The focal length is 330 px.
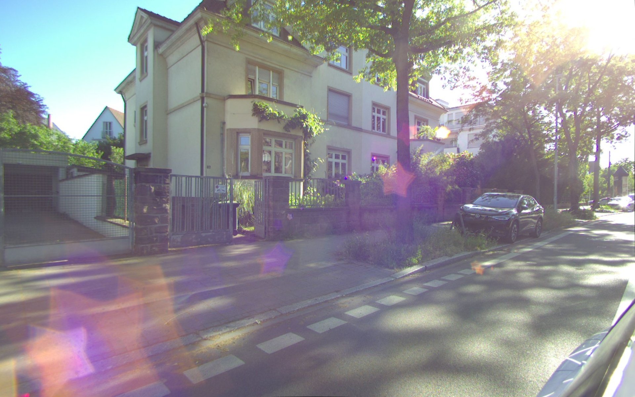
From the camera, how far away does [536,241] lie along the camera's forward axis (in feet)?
36.0

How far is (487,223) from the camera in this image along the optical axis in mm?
10712

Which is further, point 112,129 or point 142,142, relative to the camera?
point 112,129

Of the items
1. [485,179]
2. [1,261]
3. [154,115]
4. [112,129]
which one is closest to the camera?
[1,261]

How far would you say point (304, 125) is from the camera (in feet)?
48.2

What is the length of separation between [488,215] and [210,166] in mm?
10377

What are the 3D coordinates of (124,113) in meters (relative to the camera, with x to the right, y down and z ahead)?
(-12.67, -5.26, 22.08)

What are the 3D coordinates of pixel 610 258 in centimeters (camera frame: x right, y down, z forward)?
(717, 148, 792)

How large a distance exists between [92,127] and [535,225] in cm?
6124

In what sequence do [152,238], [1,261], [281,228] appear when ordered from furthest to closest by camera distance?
1. [281,228]
2. [152,238]
3. [1,261]

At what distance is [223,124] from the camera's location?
13675 millimetres

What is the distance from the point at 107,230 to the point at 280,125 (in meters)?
7.62

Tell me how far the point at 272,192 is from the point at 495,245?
6711 mm

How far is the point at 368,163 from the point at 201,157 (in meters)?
10.7

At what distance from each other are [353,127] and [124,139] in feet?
50.2

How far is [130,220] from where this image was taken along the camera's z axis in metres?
6.85

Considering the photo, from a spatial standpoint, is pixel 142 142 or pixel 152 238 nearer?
pixel 152 238

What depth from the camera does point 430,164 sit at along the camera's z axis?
21344mm

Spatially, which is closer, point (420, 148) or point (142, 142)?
point (142, 142)

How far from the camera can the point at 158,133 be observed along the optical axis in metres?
16.0

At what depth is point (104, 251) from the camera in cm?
665

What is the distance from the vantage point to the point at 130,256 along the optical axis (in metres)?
6.79

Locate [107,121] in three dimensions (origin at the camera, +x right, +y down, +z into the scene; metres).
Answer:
(-33.34, -11.48, 53.25)
